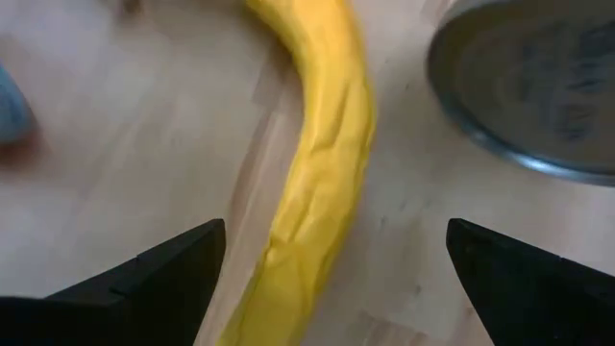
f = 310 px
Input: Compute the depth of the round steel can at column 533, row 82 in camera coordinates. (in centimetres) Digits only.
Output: 9
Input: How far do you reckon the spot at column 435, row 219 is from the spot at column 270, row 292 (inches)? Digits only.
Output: 3
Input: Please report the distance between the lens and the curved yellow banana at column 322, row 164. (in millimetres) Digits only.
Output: 96
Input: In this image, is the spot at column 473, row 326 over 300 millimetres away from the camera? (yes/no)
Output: No.
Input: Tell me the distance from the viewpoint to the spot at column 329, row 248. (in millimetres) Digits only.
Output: 96
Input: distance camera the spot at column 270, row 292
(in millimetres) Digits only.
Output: 92
